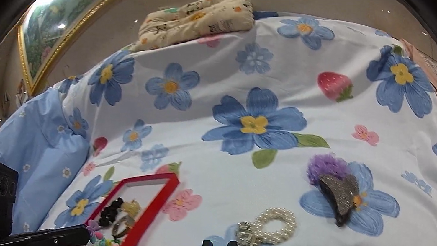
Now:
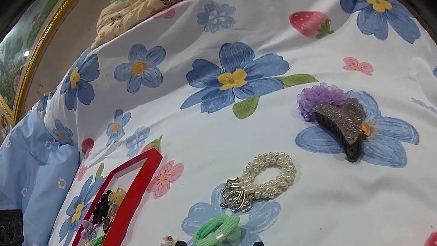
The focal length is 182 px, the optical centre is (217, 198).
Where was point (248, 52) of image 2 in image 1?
[273, 101]
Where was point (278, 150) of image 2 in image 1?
[285, 207]
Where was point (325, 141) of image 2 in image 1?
[322, 206]
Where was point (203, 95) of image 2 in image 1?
[225, 132]
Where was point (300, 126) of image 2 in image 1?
[305, 188]
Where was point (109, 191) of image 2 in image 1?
[120, 199]
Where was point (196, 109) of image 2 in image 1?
[217, 145]
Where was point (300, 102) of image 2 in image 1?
[310, 167]
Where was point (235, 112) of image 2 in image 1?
[254, 160]
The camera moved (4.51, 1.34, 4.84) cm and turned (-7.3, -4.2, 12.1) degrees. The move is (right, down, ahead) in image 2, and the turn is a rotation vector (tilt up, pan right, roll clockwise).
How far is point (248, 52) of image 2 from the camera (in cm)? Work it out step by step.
Same point in image 1: (273, 101)
Lens distortion: too large to triangulate
Depth ≈ 35.8 cm
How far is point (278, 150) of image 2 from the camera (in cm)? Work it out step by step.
Same point in image 1: (285, 207)
Lens distortion: small
Without the rotation = (285, 207) rotated by (7.3, 4.2, -12.1) degrees = (299, 167)
Shift in x = 299 − 278 = 21 px
Pixels from centre = 299 − 217 = 82 px
Depth = (focal length × move right − pixels from centre × move ahead) / shift = (182 × 4.51 − 82 × 4.84) / 21 = (820.82 − 396.88) / 21 = 423.94 / 21 = 20.2 cm
